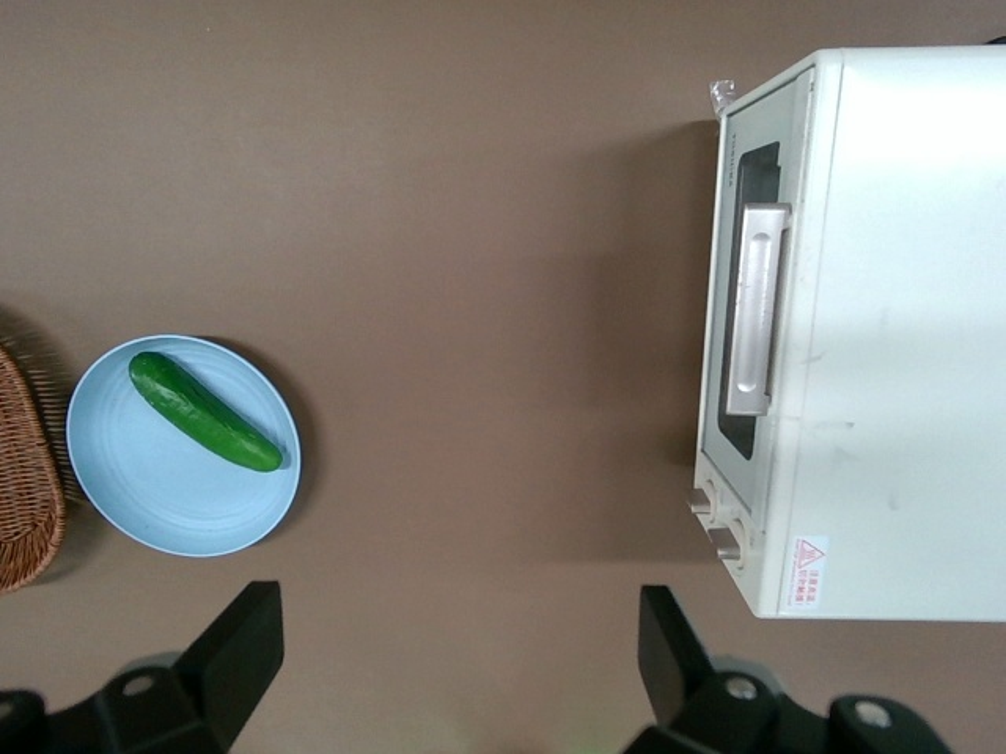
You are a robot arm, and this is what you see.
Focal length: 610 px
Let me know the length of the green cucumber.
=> ~15.7 centimeters
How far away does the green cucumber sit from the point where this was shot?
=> ~54.6 centimeters
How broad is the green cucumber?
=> ~4.1 centimeters
